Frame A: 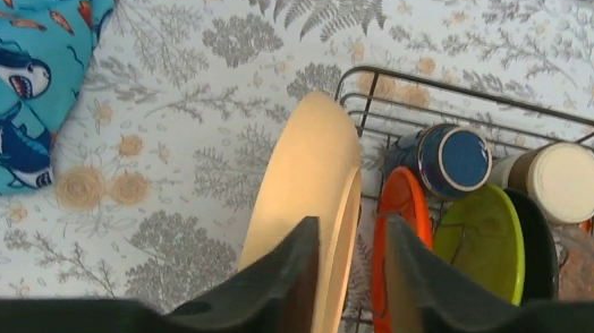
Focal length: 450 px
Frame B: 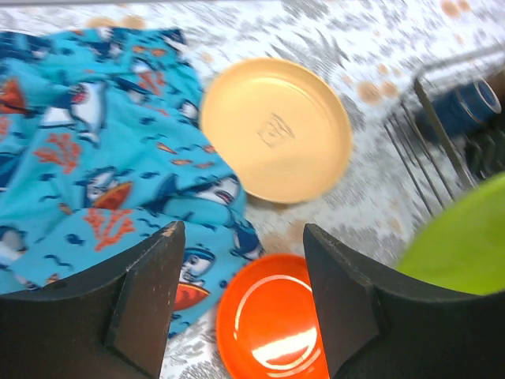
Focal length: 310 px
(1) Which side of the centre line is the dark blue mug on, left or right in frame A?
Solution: Right
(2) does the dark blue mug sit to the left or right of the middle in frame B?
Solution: Right
